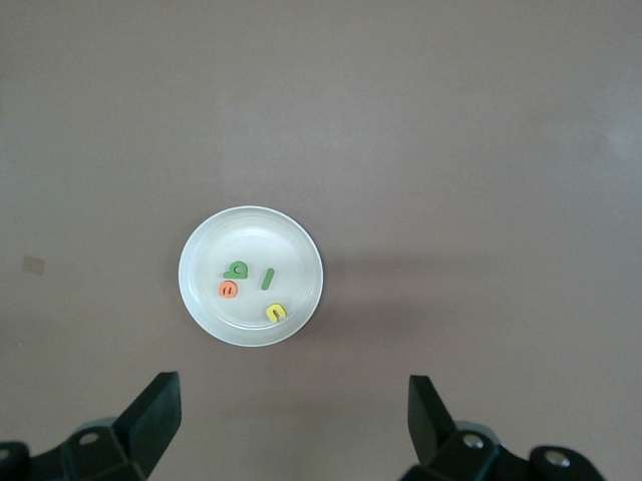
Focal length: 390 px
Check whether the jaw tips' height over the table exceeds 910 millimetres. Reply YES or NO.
NO.

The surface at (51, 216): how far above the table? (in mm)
Its height is 0 millimetres.

